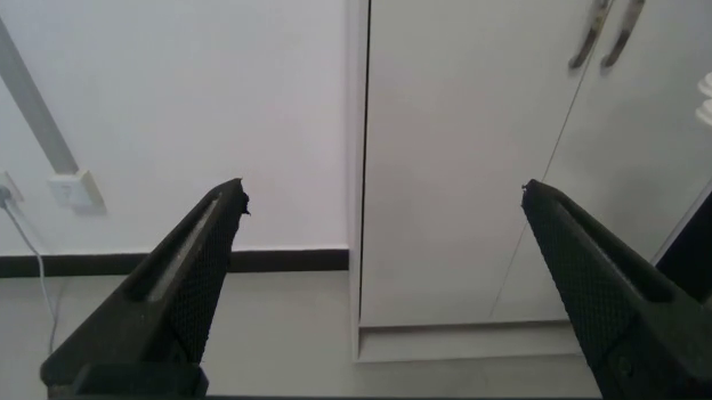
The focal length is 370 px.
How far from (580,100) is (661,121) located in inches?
3.85

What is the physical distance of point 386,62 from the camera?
32.7 cm

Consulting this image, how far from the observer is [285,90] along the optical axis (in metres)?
0.571

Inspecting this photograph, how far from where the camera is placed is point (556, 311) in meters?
0.593

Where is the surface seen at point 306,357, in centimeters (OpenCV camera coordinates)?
(-8.8, 27.8, 65.3)

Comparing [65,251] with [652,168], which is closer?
[652,168]

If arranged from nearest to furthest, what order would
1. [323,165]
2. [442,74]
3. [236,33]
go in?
1. [442,74]
2. [236,33]
3. [323,165]

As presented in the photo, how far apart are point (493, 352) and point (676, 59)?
526 millimetres

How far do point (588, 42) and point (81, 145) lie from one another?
708 mm

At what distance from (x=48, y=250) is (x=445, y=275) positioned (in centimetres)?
75.2

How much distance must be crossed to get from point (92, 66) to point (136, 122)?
0.304ft

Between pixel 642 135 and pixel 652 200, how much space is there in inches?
3.93

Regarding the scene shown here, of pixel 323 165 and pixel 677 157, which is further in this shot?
pixel 323 165

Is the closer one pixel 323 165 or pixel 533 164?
pixel 533 164

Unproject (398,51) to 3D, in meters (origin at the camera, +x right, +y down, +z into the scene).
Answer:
(0.037, -0.128, 0.323)

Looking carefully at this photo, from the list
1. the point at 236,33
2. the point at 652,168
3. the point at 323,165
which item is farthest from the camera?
the point at 323,165

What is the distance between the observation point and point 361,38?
31.3 centimetres

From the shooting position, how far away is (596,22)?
12.61 inches

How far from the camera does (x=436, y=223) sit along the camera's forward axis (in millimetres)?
450

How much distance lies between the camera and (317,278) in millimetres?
768

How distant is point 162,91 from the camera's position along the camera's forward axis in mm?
560

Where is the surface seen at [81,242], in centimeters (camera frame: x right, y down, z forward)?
(-53.0, 8.1, 71.0)

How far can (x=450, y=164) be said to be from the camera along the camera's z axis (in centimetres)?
39.9
